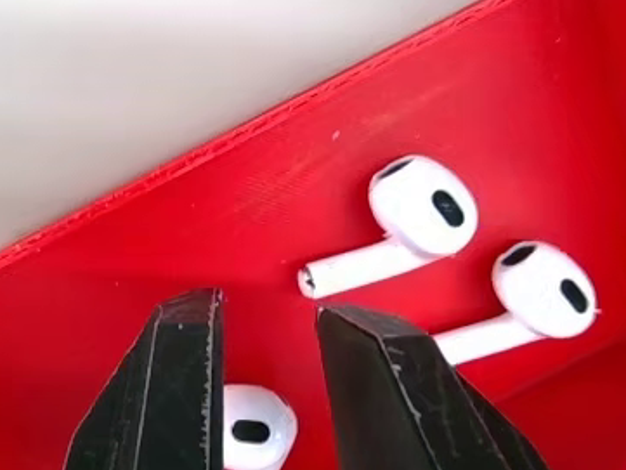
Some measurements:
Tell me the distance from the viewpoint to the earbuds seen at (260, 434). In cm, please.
Roughly 12.0 centimetres
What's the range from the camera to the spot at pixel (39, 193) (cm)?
Roughly 11.2 centimetres
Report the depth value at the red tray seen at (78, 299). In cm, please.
Roughly 11.6 centimetres
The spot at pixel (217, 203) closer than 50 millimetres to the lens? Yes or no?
No
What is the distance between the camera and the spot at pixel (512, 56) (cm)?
Roughly 12.6 centimetres
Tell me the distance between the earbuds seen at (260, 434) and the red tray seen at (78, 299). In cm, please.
Roughly 4.0 centimetres
